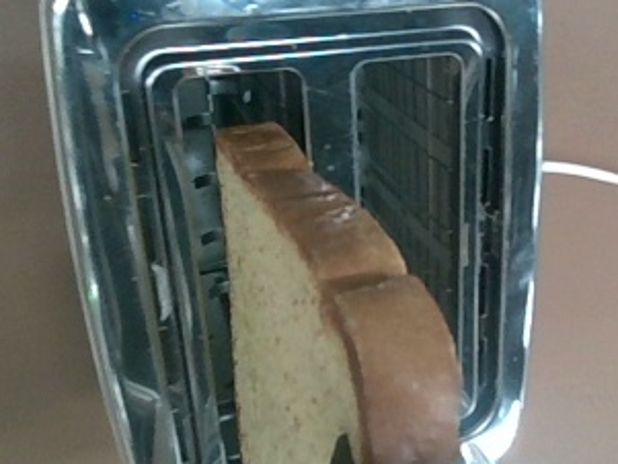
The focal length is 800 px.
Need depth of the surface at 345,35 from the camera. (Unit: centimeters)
23.7 cm
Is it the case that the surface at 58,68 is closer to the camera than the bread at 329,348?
no
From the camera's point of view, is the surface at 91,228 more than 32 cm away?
no
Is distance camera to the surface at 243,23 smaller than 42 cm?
yes
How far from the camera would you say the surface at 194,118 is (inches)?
9.6 in
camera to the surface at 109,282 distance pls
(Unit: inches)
10.0 in
